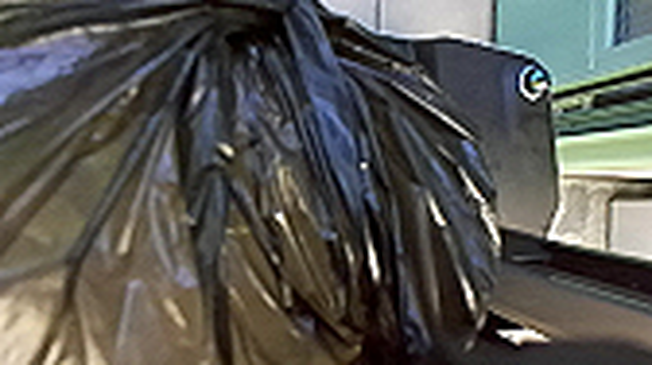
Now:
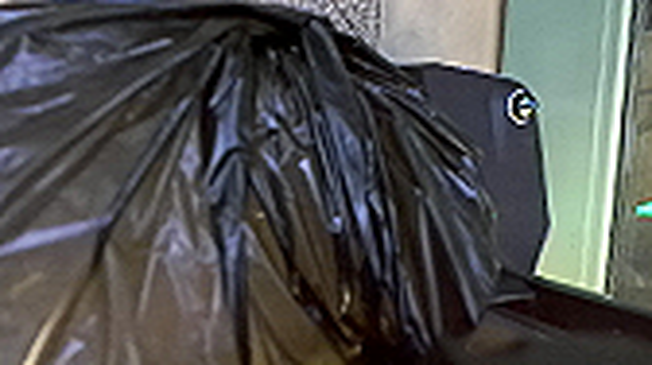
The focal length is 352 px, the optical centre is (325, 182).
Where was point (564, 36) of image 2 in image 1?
[576, 12]
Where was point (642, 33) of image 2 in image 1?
out of view
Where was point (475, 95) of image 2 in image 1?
[487, 71]
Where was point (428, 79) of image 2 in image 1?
[440, 56]
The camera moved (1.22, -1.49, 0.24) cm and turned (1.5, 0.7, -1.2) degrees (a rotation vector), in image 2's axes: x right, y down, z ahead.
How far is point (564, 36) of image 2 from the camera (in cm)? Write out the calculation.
Match in image 1: (576, 12)
Lens distortion: small
With the camera's turn undone = (576, 12) rotated by (-1.5, -0.7, 1.2) degrees = (570, 30)
Disparity in x = 570 − 564 = 6 px, too small to triangulate
Estimated depth ≈ 72.2 cm
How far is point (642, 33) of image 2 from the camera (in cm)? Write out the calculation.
Match in image 1: out of view, so can't triangulate
Estimated depth ≈ 63.6 cm
